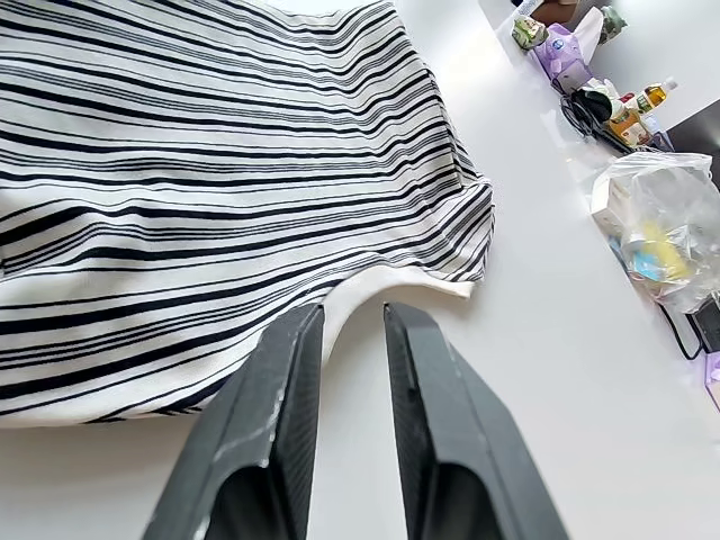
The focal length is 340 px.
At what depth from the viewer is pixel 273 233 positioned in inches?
7.30

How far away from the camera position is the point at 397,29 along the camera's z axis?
0.296 meters

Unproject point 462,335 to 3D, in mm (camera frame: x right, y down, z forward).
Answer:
(73, 31, 235)

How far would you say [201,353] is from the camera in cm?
13.9

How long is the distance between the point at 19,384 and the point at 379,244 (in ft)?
0.590

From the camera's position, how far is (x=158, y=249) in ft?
0.484

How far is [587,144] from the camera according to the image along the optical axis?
0.644 m

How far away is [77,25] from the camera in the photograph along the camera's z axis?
0.563 feet

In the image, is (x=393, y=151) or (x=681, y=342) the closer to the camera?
(x=393, y=151)

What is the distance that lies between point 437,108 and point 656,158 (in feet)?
1.356

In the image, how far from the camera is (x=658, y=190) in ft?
1.597

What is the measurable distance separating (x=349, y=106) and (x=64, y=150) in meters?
0.198

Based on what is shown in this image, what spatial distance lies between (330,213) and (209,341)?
0.111 meters

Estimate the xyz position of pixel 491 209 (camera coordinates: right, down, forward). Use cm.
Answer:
(11.4, -6.9, 29.2)

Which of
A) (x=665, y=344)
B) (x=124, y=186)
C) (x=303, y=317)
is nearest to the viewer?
(x=303, y=317)

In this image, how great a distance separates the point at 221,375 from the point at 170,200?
84 mm

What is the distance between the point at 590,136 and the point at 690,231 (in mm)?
287

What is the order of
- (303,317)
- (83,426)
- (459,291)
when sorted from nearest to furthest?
(303,317), (83,426), (459,291)

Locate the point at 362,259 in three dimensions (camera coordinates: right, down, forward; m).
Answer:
(0.003, -0.019, 0.207)

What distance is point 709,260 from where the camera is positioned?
500 millimetres

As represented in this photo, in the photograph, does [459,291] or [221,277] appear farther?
[459,291]

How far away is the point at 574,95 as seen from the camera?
2.412 feet
